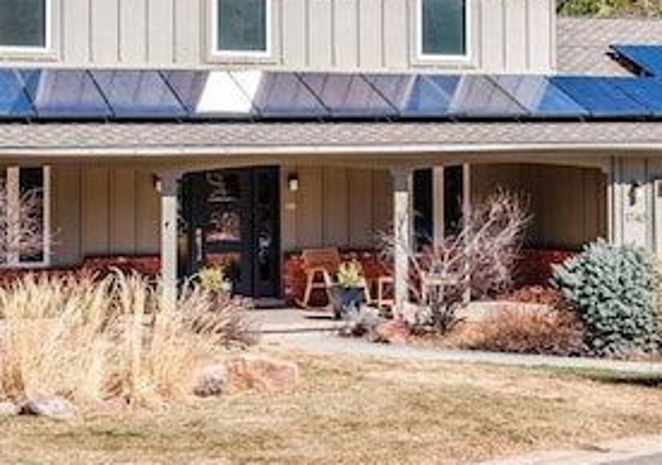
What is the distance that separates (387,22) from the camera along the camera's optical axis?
23069 millimetres

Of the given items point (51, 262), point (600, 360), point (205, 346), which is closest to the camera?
point (205, 346)

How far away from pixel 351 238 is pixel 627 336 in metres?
5.96

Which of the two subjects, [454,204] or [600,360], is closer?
[600,360]

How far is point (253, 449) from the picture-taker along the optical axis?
38.8 ft

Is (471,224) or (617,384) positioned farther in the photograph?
(471,224)

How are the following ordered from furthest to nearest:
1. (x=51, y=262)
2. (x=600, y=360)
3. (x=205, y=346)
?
(x=51, y=262) > (x=600, y=360) > (x=205, y=346)

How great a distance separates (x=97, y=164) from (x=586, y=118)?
6.80m

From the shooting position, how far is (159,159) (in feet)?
66.3

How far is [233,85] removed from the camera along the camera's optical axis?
2171 centimetres

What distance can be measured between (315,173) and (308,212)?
1.85 feet

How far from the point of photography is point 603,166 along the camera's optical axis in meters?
22.2

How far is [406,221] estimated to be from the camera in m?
21.1

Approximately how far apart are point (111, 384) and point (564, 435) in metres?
3.93

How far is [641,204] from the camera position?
73.5ft

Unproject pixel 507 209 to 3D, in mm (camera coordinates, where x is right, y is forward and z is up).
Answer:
(2590, 23403, 335)

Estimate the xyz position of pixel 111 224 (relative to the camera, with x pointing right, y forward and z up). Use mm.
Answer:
(-2968, 21687, 118)

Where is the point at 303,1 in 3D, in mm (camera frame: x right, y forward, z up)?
(-395, 22592, 3297)

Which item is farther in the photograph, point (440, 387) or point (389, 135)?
point (389, 135)

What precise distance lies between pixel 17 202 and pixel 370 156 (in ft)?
15.0

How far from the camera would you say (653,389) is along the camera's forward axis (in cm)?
1514

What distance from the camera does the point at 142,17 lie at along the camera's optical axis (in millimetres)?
21770

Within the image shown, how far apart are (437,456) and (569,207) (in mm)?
12533
